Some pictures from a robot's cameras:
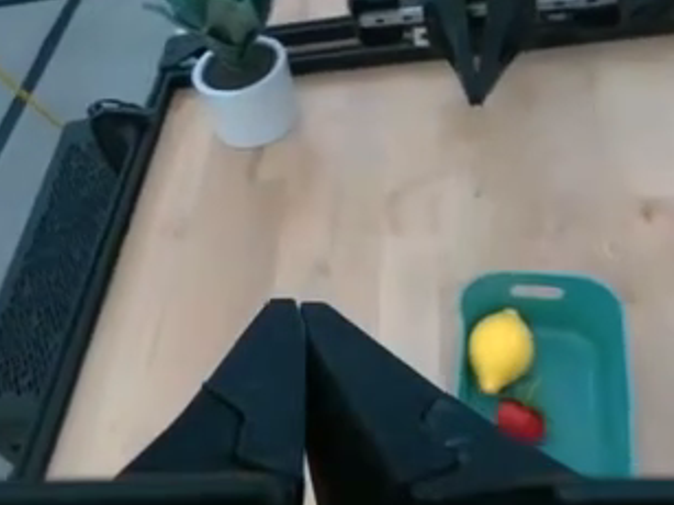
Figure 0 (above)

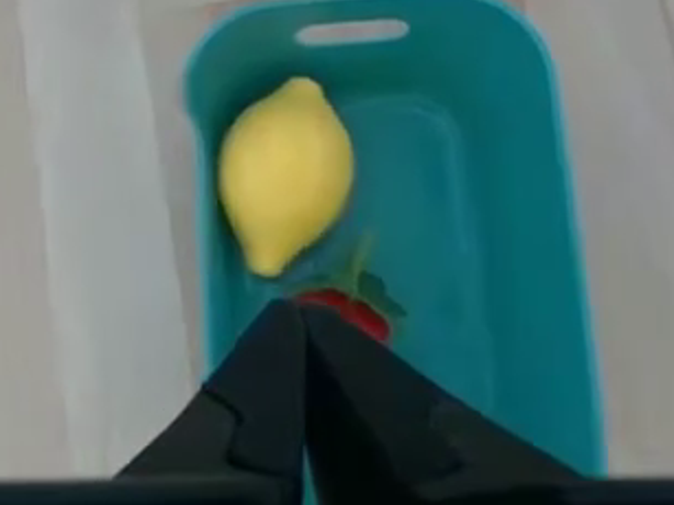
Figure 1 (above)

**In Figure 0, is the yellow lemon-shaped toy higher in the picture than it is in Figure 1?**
no

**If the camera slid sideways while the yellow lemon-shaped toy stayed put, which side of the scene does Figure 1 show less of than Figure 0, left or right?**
left

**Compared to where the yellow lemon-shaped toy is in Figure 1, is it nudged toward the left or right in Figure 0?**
right

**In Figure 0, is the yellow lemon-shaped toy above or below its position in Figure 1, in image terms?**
below

